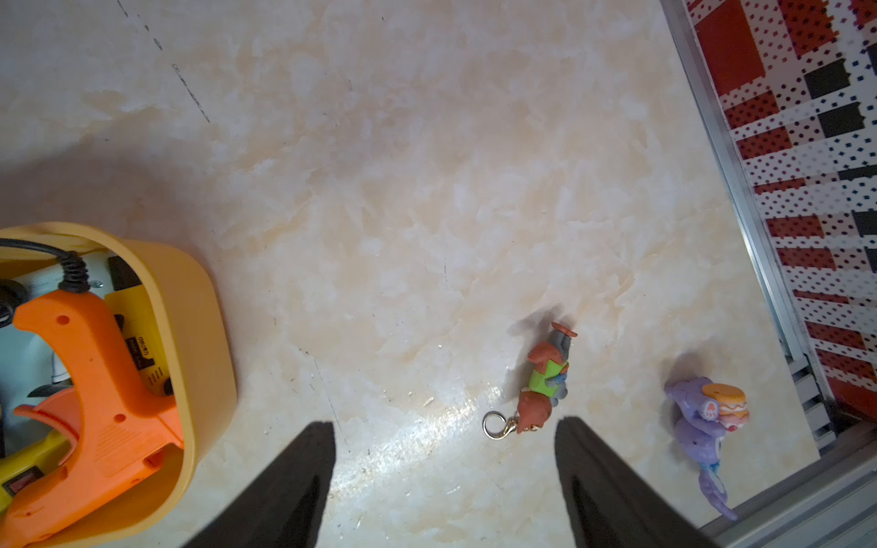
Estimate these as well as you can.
Input: How far is the orange glue gun seen at (94, 380) from the end effector fingertips, in metres? Digits only.
Output: 0.208
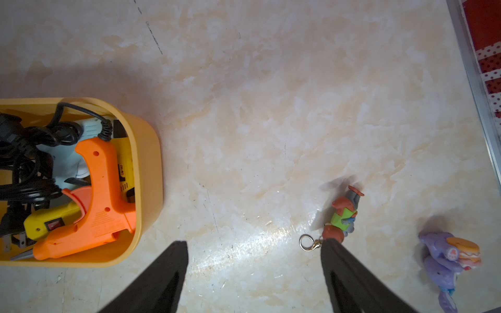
Input: How far is the orange gun seen at (100, 194) from the end effector fingertips, in metres? Digits only.
Output: 0.185
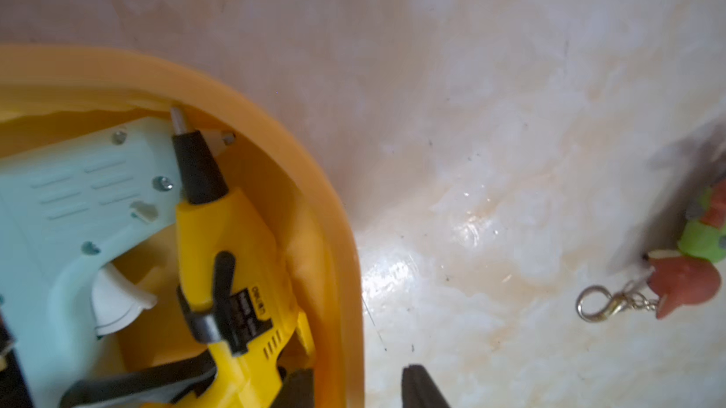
Input: How far is the yellow glue gun seen at (240, 246) from the end effector fingertips, in metres? Digits only.
Output: 0.060
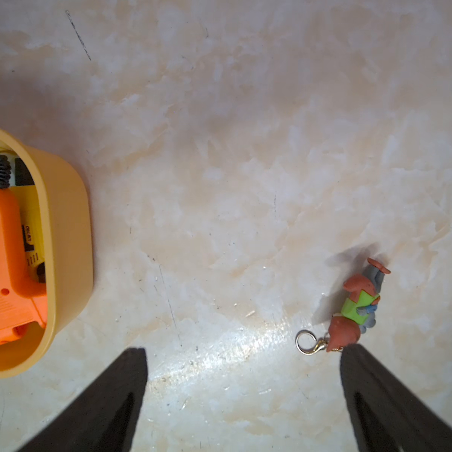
Input: How far is the fox keychain seen at (359, 309) from the end effector fingertips, in metres? Digits only.
Output: 0.160
